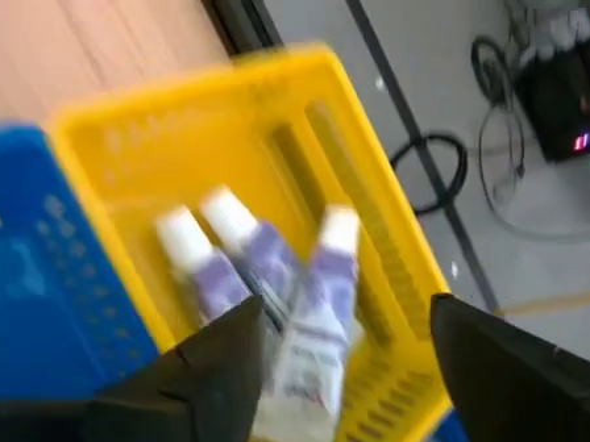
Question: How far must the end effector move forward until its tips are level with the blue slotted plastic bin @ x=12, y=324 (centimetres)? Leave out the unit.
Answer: 2.9

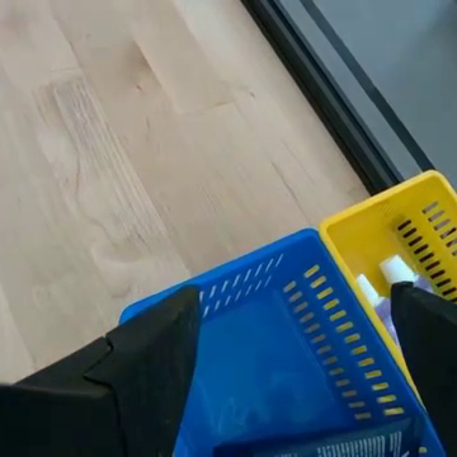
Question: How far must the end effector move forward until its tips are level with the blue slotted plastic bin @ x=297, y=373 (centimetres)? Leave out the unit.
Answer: 9.9

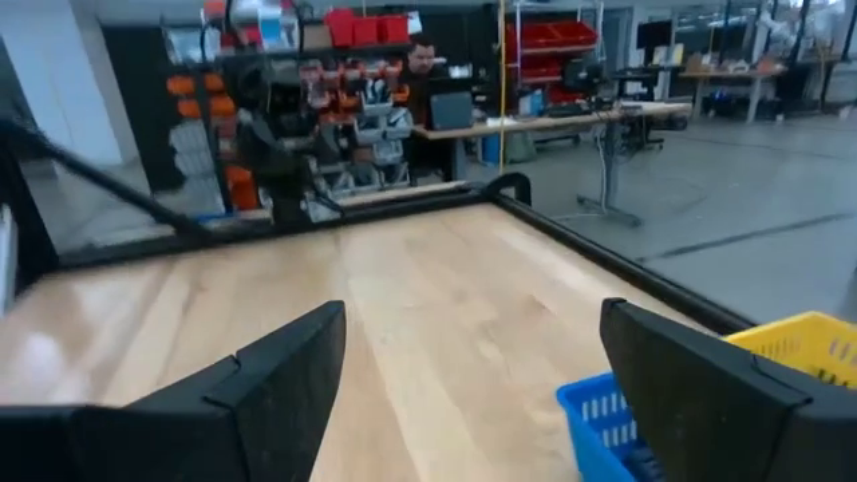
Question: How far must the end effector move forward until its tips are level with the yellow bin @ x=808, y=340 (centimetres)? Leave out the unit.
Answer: 17.0

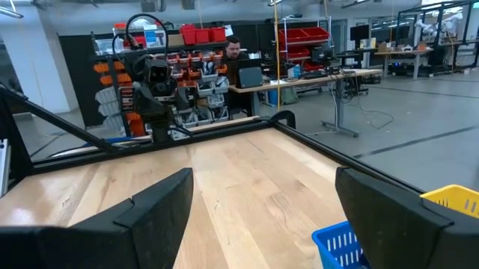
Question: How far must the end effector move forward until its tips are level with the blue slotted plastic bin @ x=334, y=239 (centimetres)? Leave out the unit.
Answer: 11.1

